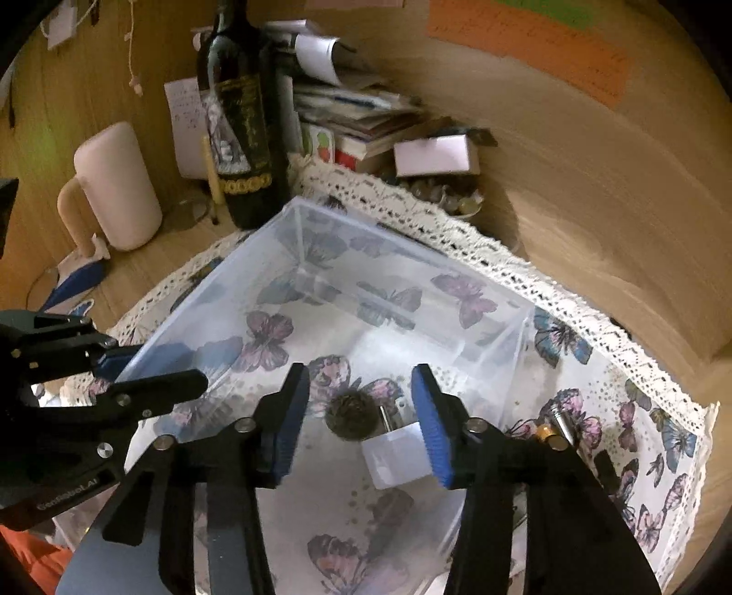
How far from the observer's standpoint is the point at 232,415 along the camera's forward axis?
0.526ft

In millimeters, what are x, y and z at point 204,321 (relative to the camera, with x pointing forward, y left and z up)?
(138, 84, -10)

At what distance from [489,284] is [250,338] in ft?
0.534

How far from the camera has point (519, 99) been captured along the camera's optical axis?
188mm

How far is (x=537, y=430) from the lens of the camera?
0.513 ft

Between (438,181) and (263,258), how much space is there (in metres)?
0.181

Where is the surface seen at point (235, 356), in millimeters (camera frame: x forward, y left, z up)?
(185, 87, -37)

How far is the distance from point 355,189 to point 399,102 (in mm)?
96

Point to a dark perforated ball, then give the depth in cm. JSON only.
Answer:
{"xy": [350, 417], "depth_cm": 16.3}

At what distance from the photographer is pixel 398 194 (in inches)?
9.38

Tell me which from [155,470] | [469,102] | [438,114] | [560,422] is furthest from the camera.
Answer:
[438,114]

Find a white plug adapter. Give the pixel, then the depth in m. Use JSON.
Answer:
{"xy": [396, 453], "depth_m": 0.127}

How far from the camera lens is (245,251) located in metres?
0.149

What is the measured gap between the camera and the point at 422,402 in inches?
4.08

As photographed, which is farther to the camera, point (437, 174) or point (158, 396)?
point (437, 174)

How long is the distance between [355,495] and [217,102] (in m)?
0.304

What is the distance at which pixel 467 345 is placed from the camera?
180 millimetres

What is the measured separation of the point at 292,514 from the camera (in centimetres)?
12.8

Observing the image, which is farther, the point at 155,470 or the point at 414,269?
the point at 414,269
